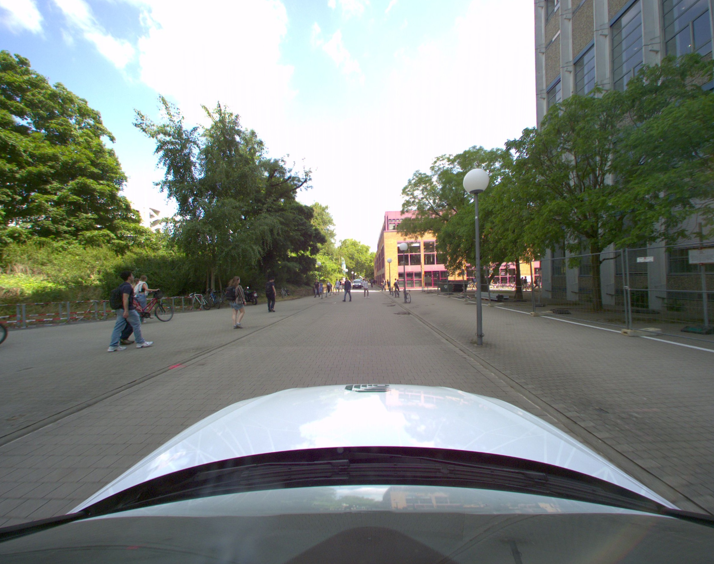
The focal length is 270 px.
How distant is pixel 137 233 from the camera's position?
24.0 meters

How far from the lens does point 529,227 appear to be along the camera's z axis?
8.96 meters

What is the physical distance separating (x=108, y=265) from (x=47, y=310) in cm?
461

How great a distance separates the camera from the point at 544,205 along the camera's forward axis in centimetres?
869

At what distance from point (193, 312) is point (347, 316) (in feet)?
27.7

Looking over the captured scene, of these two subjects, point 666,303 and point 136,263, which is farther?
point 136,263

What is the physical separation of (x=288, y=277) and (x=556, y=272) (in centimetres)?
2340

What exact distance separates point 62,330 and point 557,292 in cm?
2743

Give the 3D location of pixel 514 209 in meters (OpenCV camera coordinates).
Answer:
(6.53, -2.95, 11.07)

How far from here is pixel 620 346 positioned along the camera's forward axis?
5.25 metres

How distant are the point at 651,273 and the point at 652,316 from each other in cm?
723

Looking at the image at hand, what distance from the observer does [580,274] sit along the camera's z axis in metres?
18.2

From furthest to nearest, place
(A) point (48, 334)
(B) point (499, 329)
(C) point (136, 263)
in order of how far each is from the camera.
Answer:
(C) point (136, 263), (A) point (48, 334), (B) point (499, 329)

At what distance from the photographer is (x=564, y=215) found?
8761 millimetres

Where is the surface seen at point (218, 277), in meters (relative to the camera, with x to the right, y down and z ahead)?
(-8.62, -0.29, 17.24)

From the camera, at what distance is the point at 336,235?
67.4 m

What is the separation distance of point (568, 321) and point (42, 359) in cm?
1304

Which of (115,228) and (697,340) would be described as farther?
(115,228)

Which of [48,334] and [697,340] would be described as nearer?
[697,340]

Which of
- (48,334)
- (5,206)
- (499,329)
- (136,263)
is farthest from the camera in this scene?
(5,206)

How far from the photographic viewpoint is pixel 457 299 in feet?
56.9

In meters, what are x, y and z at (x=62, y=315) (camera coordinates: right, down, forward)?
(-11.30, 1.28, 10.75)

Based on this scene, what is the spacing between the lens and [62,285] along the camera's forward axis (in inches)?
506
